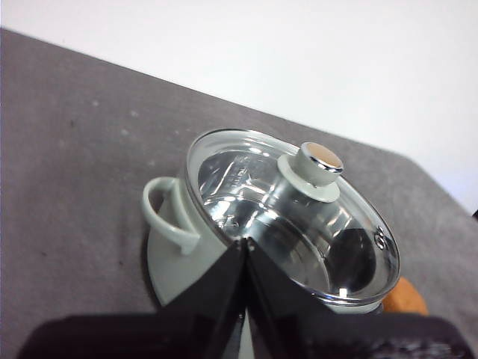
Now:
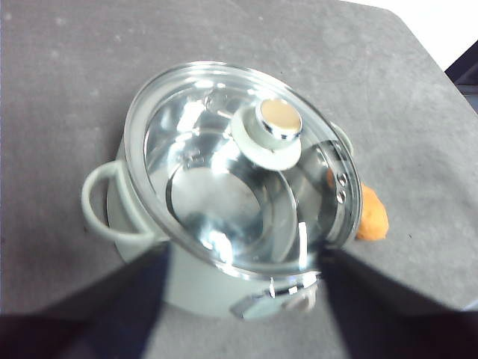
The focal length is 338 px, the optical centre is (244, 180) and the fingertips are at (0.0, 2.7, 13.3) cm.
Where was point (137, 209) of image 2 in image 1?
[188, 213]
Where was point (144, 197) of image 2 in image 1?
[197, 199]
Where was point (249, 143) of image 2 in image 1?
[294, 177]
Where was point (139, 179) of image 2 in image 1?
[194, 188]
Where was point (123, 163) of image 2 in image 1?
[182, 177]
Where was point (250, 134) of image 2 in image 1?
[296, 172]
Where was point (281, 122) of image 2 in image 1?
[324, 159]
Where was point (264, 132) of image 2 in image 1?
[310, 162]
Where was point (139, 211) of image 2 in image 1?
[189, 214]
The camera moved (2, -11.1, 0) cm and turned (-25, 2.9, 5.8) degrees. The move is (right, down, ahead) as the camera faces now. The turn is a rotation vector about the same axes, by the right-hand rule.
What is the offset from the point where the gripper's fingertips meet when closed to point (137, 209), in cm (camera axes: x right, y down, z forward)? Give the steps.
Same point in image 1: (188, 213)
Lens distortion: small
With the camera's turn undone = (188, 213) rotated by (25, -2.9, -5.8) degrees = (163, 68)
Parallax in y = 68 − 209 = -141 px
Pixels from centre = 68 − 180 = -112 px
Depth = (focal length × move down − pixels from centre × move ahead) ÷ parallax = (338 × (-11.1) − (-112) × 0) ÷ (-141) = (-3751.8 − 0) ÷ (-141) = -3751.8 ÷ (-141) = 26.6 cm
Right of the camera = (x − centre x) × depth ÷ focal length = (137 − 244) × 26.6 ÷ 338 = -8.4 cm
Down from the camera = (y − centre y) × depth ÷ focal length = (209 − 180) × 26.6 ÷ 338 = 2.3 cm
Offset = (right, down, depth) − fingertips = (-8.4, 2.3, 26.6) − (0.0, 2.7, 13.3) = (-8.4, -0.4, 13.3) cm
Between the fingers? no
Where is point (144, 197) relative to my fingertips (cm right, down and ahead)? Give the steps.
Same point in image 1: (197, 199)
Lens distortion: small
With the camera's turn undone = (197, 199) rotated by (25, -2.9, -5.8) degrees = (170, 51)
Parallax in y = 51 − 197 = -146 px
Pixels from centre = 51 − 180 = -129 px
Depth = (focal length × move down − pixels from centre × move ahead) ÷ parallax = (338 × (-11.1) − (-129) × 0) ÷ (-146) = (-3751.8 − 0) ÷ (-146) = -3751.8 ÷ (-146) = 25.7 cm
Right of the camera = (x − centre x) × depth ÷ focal length = (144 − 244) × 25.7 ÷ 338 = -7.6 cm
Down from the camera = (y − centre y) × depth ÷ focal length = (197 − 180) × 25.7 ÷ 338 = 1.3 cm
Offset = (right, down, depth) − fingertips = (-7.6, 1.3, 25.7) − (0.0, 2.7, 13.3) = (-7.6, -1.4, 12.4) cm
Between the fingers? no
